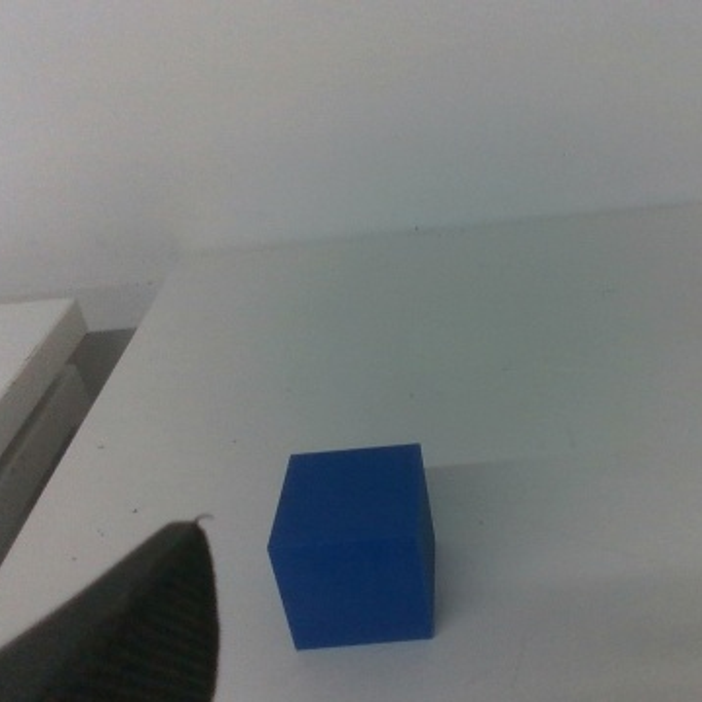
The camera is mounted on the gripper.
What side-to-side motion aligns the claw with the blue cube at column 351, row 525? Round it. 4 centimeters to the left
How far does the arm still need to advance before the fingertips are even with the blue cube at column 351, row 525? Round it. 15 centimeters
